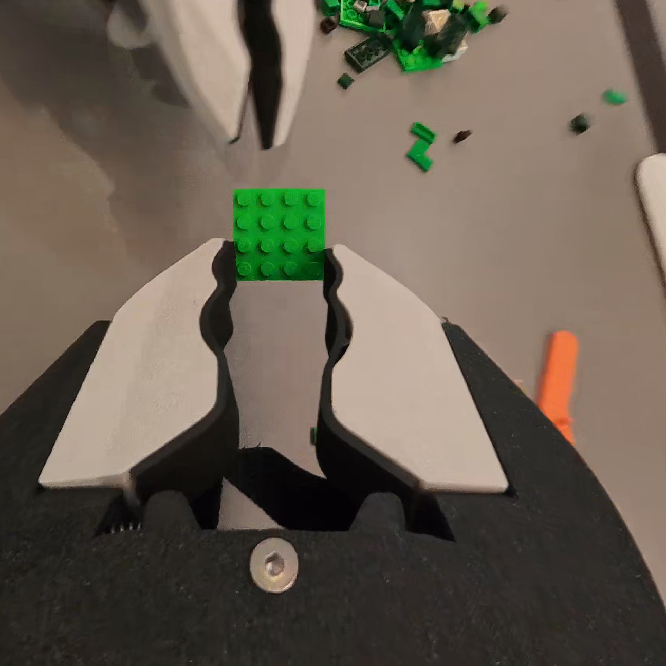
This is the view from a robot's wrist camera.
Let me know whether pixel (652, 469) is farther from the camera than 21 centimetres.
Yes

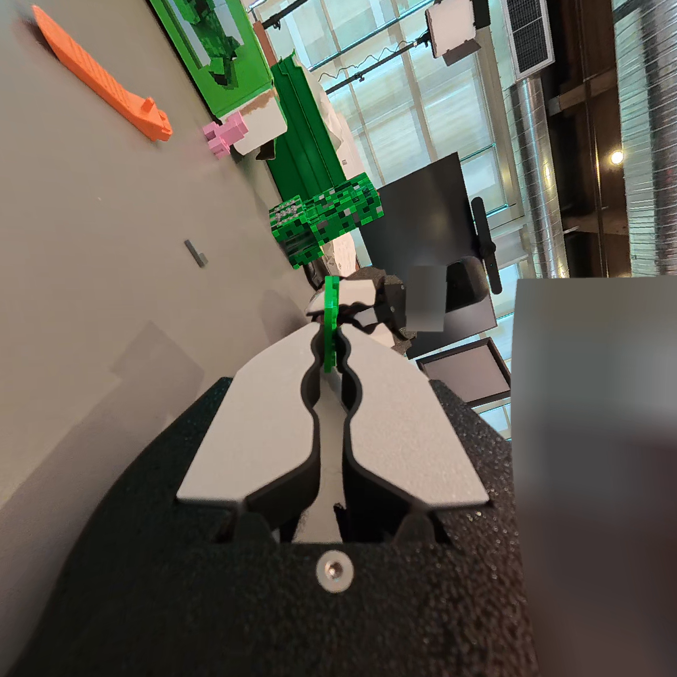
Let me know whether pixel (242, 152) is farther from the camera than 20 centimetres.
Yes

